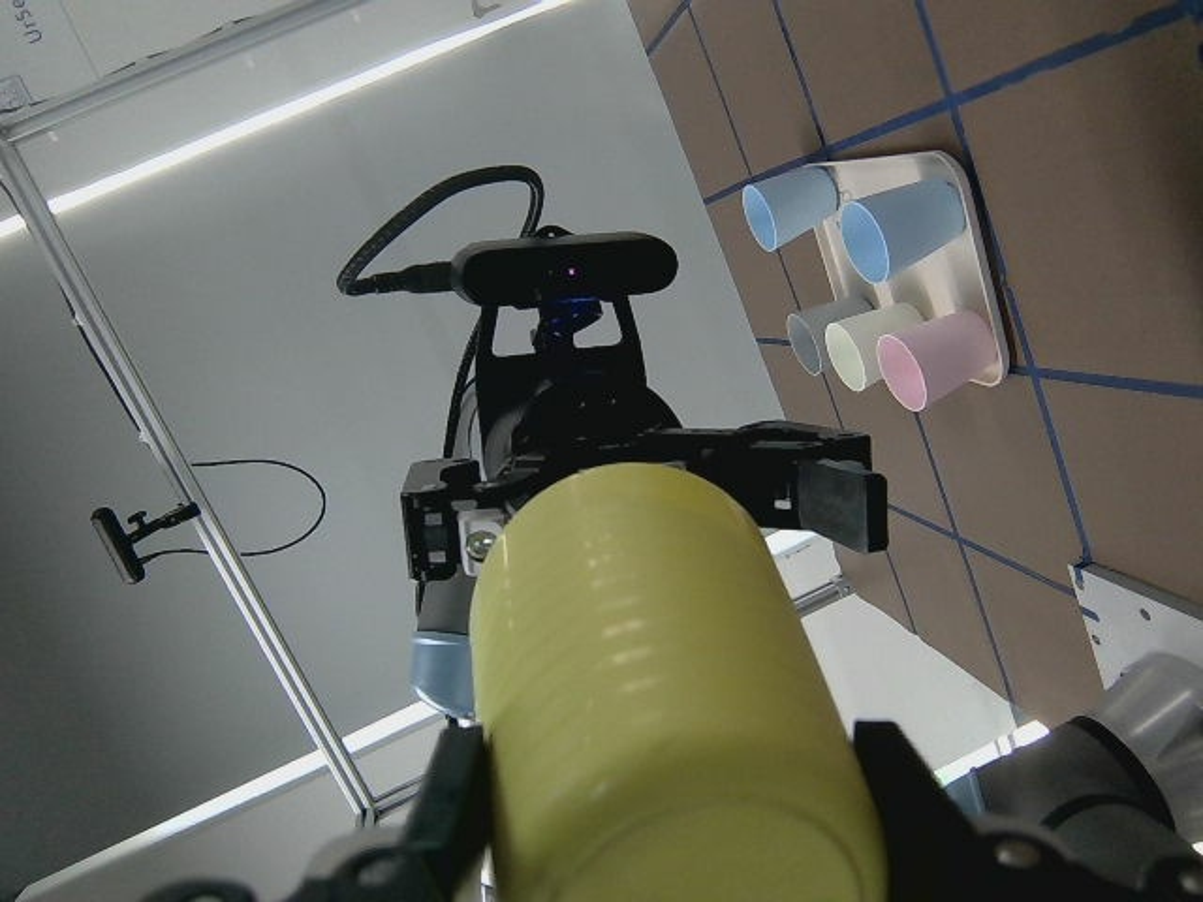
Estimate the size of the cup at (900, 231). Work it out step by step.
True size ≈ 10.2 cm
Edges: (847, 247), (964, 212)
Apparent size = sqrt((964 - 847)^2 + (247 - 212)^2) = 122 px
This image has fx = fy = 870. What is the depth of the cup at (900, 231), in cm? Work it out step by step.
Depth = focal length * true size / apparent size = 870 * 10.2 / 122 = 72.7 cm
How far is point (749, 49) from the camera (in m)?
1.00
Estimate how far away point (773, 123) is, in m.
1.03
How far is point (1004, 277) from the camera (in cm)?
73.6
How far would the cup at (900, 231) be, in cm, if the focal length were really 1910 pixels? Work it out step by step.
Depth = focal length * true size / apparent size = 1910 * 10.2 / 122 = 159.7 cm
